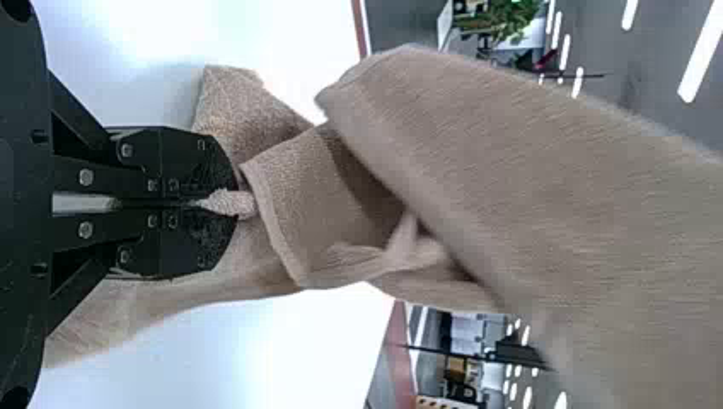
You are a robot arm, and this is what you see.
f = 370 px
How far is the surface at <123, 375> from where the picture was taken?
220 mm.
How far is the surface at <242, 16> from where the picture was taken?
296 mm.
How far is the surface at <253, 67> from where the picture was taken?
312 mm.
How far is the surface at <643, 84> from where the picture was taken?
4391 mm.
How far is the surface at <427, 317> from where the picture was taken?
6944 mm.
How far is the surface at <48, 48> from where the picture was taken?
172 mm.
